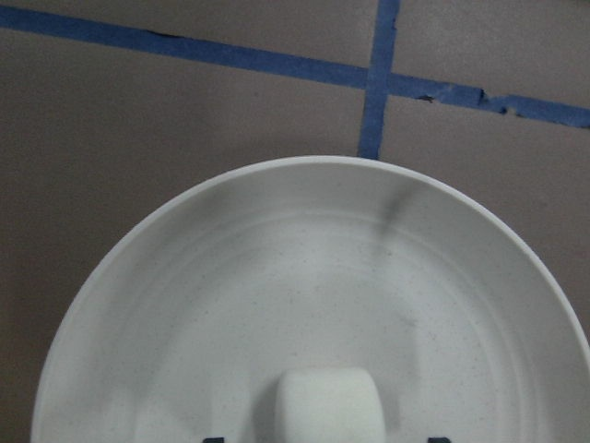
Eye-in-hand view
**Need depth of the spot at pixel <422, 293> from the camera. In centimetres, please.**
The depth is 18 centimetres.

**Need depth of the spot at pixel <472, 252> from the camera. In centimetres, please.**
The depth is 17 centimetres.

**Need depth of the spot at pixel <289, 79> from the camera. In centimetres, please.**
The depth is 19 centimetres.

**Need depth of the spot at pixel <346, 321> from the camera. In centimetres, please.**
The depth is 18 centimetres.

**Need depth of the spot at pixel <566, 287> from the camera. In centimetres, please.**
The depth is 19 centimetres.

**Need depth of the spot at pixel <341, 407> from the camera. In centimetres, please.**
The depth is 16 centimetres.

